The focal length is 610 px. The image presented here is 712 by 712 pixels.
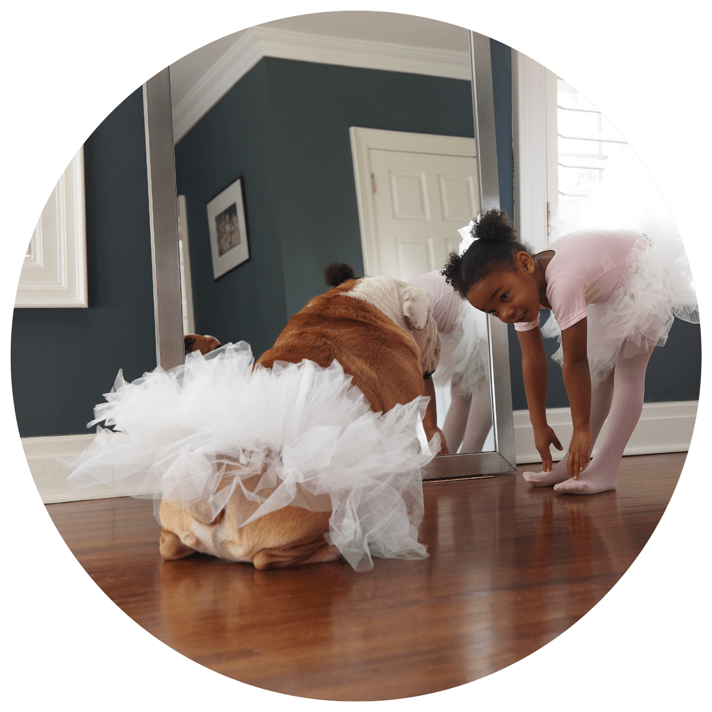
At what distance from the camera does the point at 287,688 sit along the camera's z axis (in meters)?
0.78

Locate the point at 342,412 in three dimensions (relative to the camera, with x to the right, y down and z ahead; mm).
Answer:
(-26, 106, 1151)

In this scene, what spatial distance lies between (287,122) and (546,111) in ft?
2.45

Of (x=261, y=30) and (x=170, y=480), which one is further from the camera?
(x=261, y=30)

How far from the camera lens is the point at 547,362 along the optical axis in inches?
68.1

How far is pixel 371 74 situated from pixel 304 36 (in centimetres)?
21

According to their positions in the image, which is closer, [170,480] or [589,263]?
[170,480]

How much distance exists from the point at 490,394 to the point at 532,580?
3.14ft

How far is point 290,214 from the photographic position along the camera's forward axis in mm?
1646

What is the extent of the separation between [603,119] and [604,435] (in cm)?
85

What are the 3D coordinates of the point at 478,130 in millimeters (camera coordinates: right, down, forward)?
(376, -693, 1871)

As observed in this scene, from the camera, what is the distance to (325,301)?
5.06 feet

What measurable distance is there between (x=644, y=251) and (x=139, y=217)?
4.46ft

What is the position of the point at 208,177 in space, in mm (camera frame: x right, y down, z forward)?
(-409, -493, 1682)

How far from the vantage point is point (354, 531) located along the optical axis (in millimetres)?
1125

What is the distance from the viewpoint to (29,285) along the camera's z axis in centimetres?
151

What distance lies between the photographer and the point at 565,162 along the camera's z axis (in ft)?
5.74

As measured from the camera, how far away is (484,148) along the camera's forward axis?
1.87m

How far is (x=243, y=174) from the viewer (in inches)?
64.2

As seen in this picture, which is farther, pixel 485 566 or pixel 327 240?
pixel 327 240

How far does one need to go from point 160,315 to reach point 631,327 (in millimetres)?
1289
